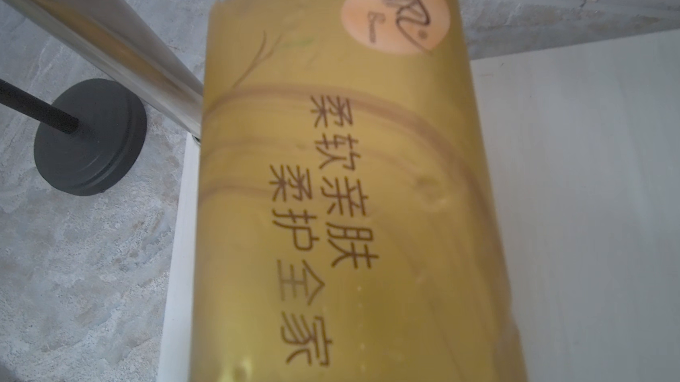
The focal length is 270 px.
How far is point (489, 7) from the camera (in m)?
0.232
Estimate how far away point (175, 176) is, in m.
0.258
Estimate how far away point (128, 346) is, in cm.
22.9
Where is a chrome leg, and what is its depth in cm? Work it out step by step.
Location: (109, 44)
Edge pixels: (86, 59), (126, 2)
Size in pixels = √((126 − 86)² + (59 − 2)²) = 70 px
Actual size ≈ 2.9 cm
Depth = focal length × actual size / size in pixels = 270 × 2.9 / 70 = 11.2 cm
